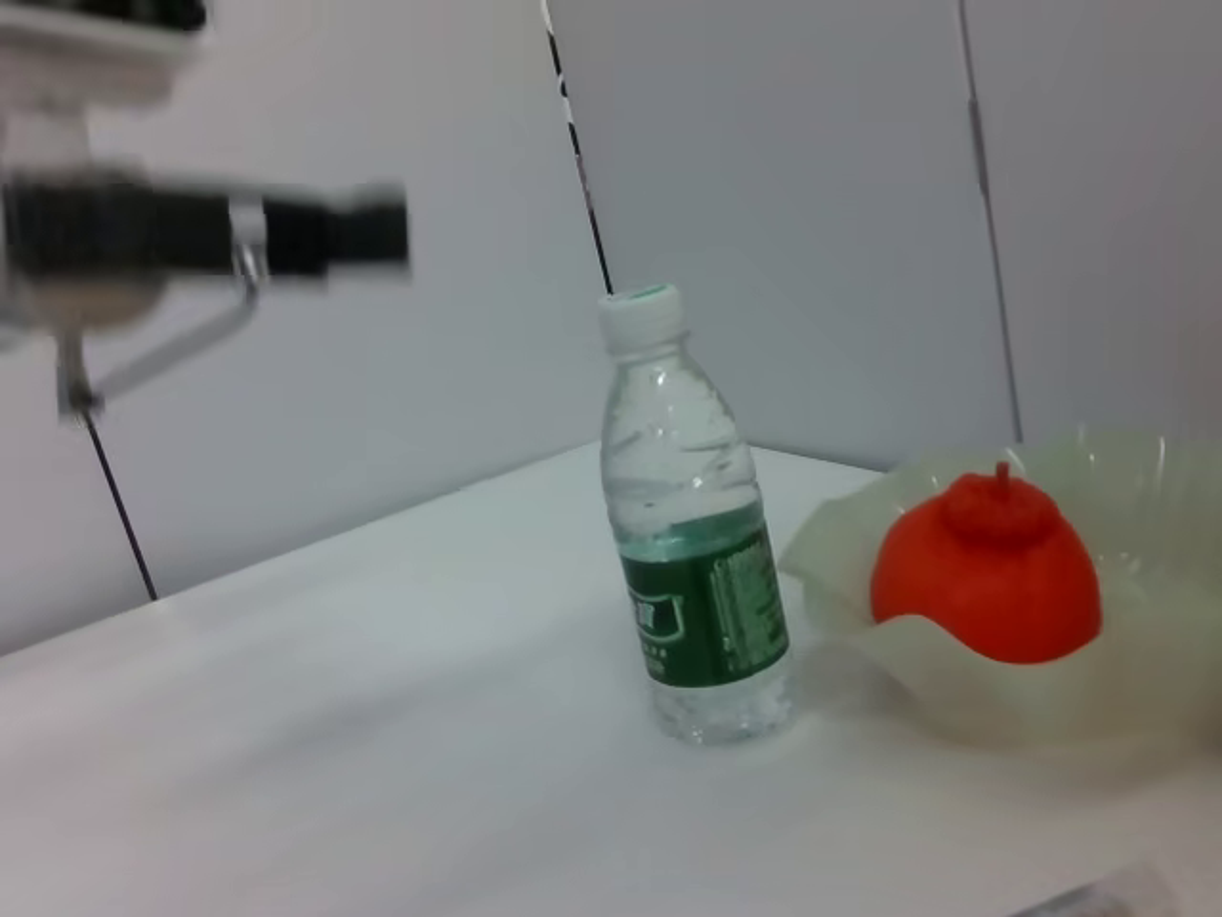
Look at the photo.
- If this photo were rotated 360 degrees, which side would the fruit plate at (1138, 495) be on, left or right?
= right
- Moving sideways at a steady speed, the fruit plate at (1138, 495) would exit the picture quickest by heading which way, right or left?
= right
